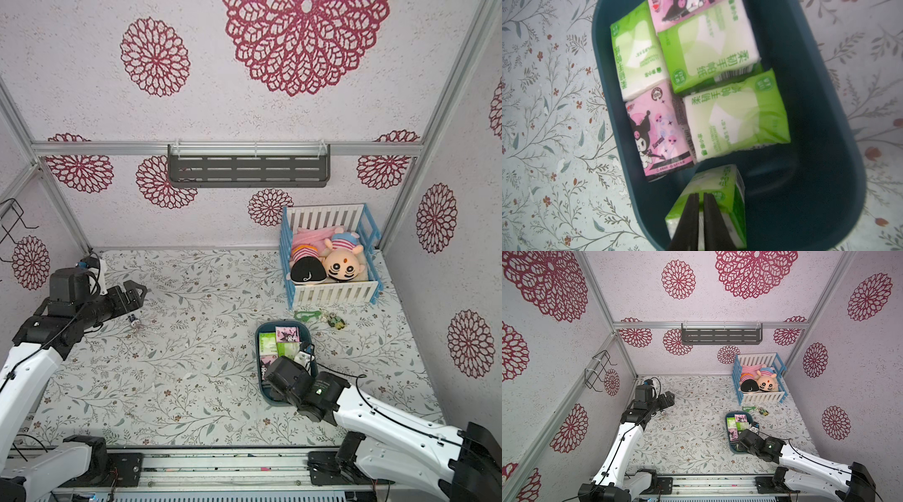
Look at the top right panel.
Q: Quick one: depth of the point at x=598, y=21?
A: Somewhere near 13.5 cm.
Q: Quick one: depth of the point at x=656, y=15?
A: Somewhere near 12.4 cm.
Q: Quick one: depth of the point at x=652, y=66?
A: Somewhere near 12.3 cm.
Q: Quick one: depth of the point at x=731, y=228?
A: Somewhere near 7.9 cm.
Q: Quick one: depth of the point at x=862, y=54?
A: Somewhere near 12.9 cm.
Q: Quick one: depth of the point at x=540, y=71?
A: Somewhere near 26.2 cm.
